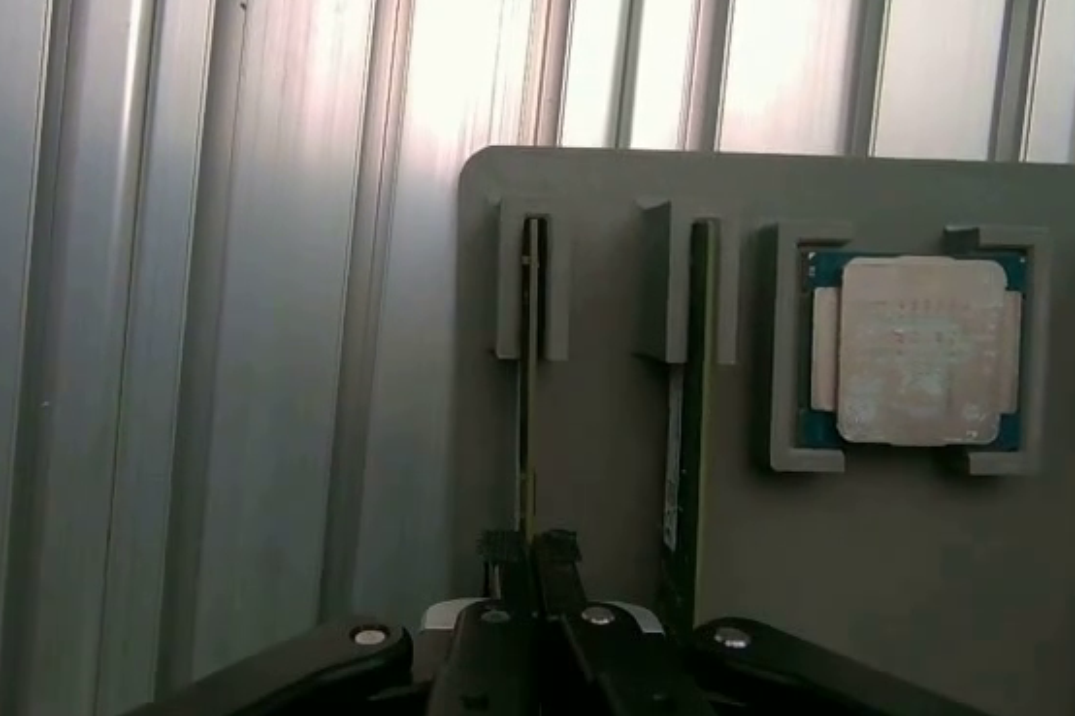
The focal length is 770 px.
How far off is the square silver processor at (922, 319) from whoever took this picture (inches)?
6.8 in
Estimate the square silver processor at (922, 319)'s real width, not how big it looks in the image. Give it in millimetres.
40 mm
